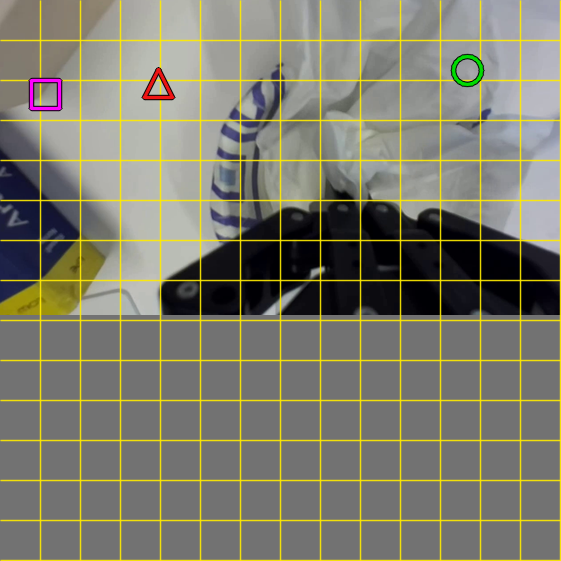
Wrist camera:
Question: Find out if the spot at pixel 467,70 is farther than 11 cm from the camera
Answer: yes

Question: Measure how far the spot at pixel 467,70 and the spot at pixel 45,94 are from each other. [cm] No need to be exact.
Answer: I'd say 21 cm.

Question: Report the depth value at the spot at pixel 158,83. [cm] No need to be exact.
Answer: Approximately 17 cm.

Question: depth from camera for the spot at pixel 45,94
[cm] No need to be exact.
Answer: Close to 17 cm.

